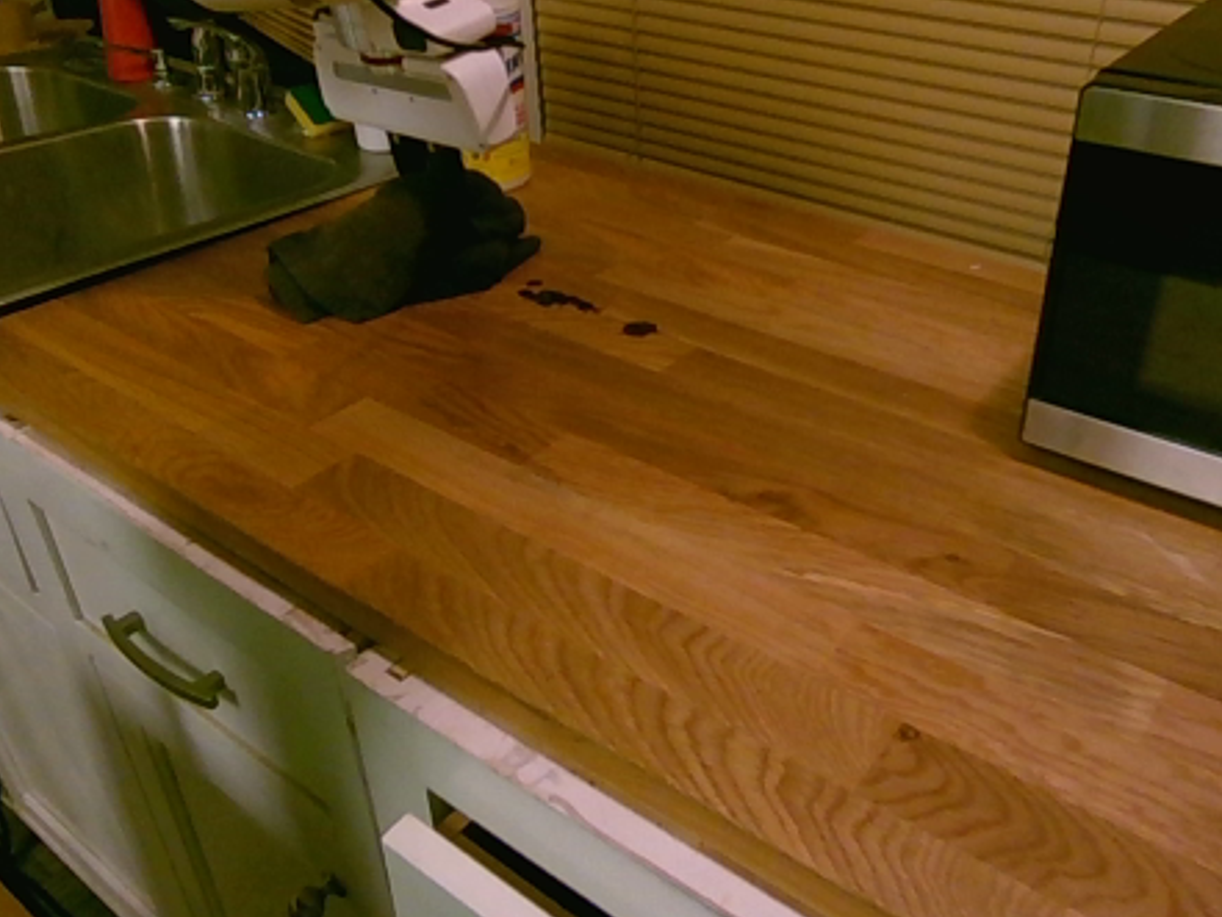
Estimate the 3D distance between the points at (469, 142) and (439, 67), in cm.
6.0
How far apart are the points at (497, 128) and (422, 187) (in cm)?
12.8
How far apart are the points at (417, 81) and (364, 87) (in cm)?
6.8
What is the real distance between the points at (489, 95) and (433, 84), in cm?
4.9
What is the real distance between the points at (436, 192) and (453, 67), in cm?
13.9
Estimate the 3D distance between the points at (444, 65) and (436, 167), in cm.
11.3
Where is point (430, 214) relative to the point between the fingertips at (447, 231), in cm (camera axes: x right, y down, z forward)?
-1.2, -1.3, -1.0
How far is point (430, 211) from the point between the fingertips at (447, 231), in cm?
2.2
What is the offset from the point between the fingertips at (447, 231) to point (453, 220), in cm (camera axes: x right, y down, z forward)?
1.0, -0.6, -2.4
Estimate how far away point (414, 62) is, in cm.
80.5
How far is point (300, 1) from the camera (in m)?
0.72
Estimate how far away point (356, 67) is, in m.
0.88
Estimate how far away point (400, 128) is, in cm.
87.7
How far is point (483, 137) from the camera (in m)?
0.82
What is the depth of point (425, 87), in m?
0.83
